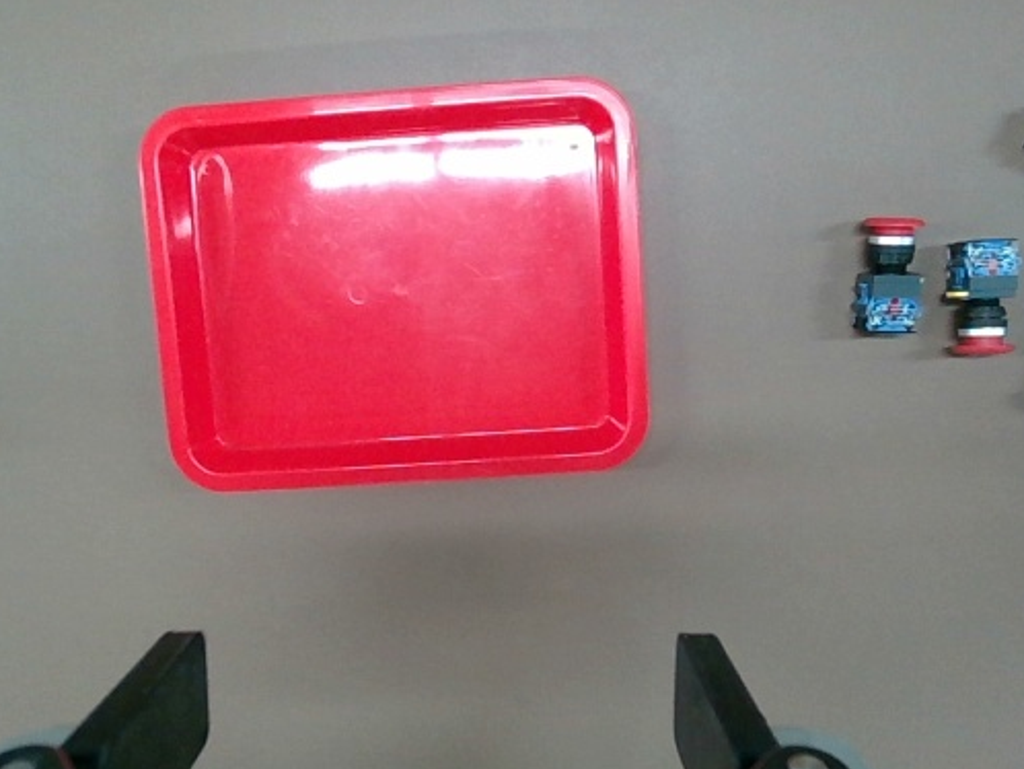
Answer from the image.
Point to the red tray. Return JSON.
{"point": [393, 282]}
